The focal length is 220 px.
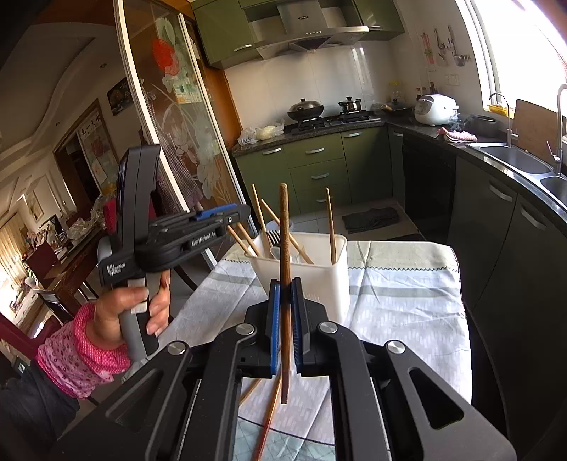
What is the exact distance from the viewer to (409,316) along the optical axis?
308 millimetres

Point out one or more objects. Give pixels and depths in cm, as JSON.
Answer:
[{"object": "white utensil caddy", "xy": [319, 280], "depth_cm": 27.3}, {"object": "upright dark wooden chopstick", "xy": [284, 255], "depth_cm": 13.4}]

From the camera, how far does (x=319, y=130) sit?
1.539 m

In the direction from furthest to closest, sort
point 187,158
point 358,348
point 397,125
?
point 397,125 > point 187,158 > point 358,348

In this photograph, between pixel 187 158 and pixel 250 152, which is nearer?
pixel 187 158

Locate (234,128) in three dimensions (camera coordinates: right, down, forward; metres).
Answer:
(-0.443, -0.988, 1.843)

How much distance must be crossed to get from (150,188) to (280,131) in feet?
6.054

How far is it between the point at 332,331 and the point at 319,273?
0.189 m

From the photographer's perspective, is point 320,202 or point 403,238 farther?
point 320,202

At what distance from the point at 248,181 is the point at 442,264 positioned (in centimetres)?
163.9

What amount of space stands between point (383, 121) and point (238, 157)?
3.923 ft

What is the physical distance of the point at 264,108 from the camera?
189.4 centimetres

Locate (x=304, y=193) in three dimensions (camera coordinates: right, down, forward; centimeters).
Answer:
(19.4, -34.6, 183.1)

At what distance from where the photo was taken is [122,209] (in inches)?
5.30

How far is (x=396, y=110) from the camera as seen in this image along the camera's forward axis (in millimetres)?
1393

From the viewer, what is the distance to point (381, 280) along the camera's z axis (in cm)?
39.1

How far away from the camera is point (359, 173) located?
1.692 meters

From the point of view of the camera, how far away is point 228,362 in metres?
0.062
